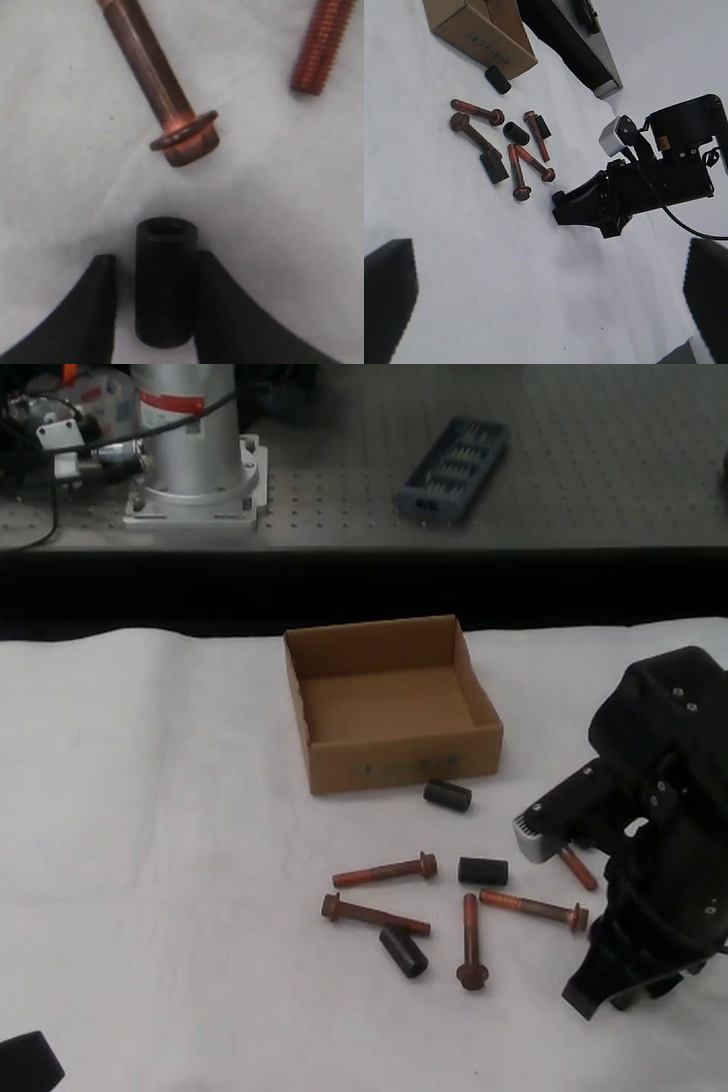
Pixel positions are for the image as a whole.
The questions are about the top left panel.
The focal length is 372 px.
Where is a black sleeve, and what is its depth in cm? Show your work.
Location: (166, 291)
Opposite edges: (164, 348), (167, 218)
Size in the image = √((167 − 164)² + (348 − 218)²) = 130 px
Physical size ≈ 3.6 cm
Distance = focal length × physical size ÷ size in the image = 372 × 3.6 ÷ 130 = 10.3 cm
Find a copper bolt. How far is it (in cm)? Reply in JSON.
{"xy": [155, 72], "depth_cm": 9.4}
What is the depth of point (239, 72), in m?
0.105
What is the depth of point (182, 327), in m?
0.105
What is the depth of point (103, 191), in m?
0.111
